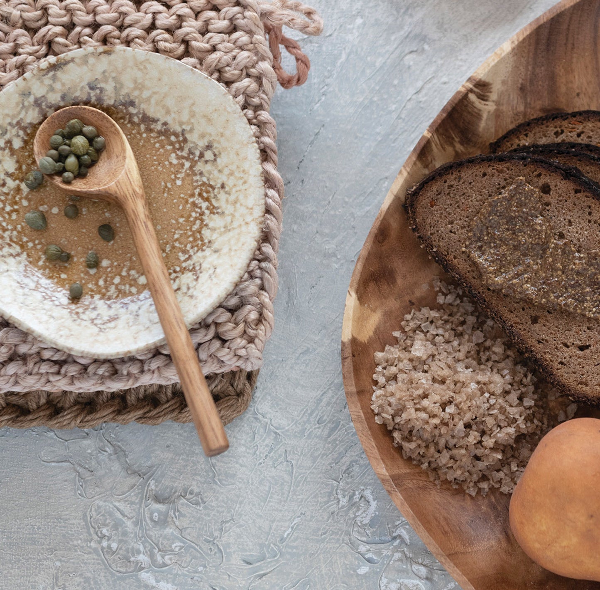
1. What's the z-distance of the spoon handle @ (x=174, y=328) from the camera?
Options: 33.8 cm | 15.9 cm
33.8 cm
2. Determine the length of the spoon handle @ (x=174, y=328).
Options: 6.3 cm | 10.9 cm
10.9 cm
